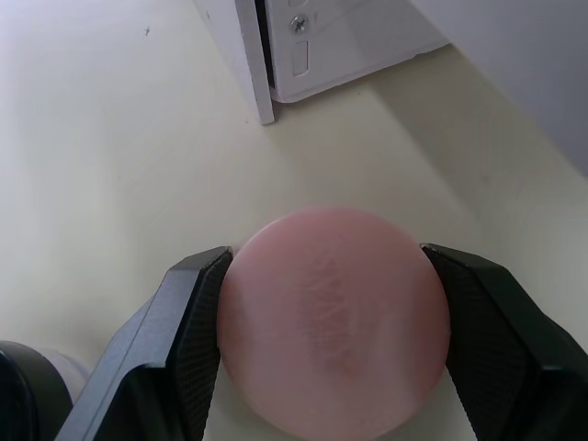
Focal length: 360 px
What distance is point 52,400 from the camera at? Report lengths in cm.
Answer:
~7.8 cm
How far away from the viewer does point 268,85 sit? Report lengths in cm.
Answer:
~11.6 cm
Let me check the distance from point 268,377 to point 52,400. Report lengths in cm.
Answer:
~4.7 cm
